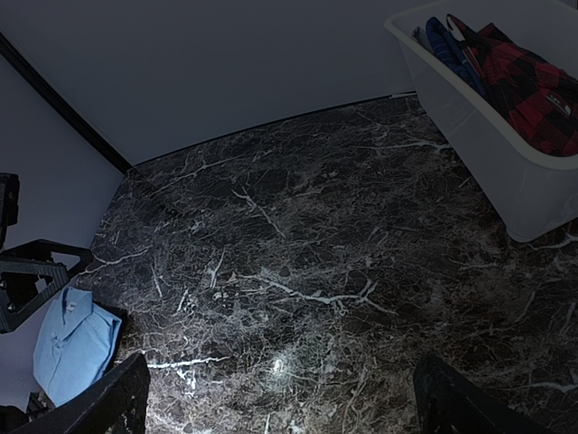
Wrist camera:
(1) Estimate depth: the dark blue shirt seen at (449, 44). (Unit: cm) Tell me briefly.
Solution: Somewhere near 26.9 centimetres.
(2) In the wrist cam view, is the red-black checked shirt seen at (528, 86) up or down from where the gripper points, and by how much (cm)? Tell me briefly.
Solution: 11.5 centimetres up in the wrist view.
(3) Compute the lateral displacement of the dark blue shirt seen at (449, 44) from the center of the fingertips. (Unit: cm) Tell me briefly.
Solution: Roughly 18.4 centimetres to the right for the dark blue shirt seen at (449, 44).
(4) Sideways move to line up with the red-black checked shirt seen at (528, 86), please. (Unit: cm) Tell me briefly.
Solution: My estimate is 30.1 centimetres to the right.
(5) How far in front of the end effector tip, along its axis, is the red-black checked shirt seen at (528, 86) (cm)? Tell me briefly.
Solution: 25.1 centimetres forward.
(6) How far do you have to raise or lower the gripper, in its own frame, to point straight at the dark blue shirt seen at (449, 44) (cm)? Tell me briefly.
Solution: Shift 14.3 centimetres up to line up.
